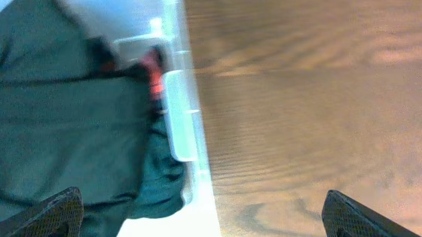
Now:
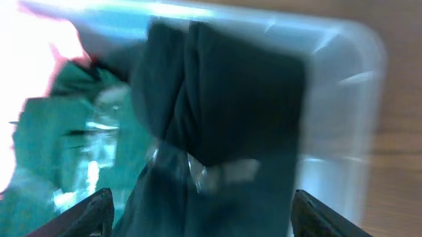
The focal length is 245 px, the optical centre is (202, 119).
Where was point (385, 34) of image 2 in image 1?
out of view
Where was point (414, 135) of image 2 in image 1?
[269, 41]
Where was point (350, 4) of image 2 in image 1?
out of view
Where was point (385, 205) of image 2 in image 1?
[266, 102]
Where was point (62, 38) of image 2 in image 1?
out of view
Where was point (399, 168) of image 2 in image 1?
[267, 70]
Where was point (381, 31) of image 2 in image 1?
out of view
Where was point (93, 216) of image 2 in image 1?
on the gripper
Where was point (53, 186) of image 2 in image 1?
out of view
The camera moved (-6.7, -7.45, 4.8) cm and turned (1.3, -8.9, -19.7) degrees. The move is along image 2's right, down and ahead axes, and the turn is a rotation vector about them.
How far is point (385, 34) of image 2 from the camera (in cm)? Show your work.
Match in image 1: out of view, so can't triangulate
Estimated depth ≈ 29.1 cm
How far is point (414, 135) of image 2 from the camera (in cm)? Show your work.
Match in image 1: (269, 41)
Lens distortion: small
Without the rotation = (269, 41) rotated by (-1.3, 8.9, 19.7) degrees = (334, 78)
Parallax in x = 334 − 414 = -80 px
Pixels from centre = 334 − 202 = 132 px
Depth = (focal length × move right − pixels from centre × move ahead) / parallax = (245 × (-6.7) − 132 × 4.8) / (-80) = (-1641.5 − 633.6) / (-80) = -2275.1 / (-80) = 28.4 cm
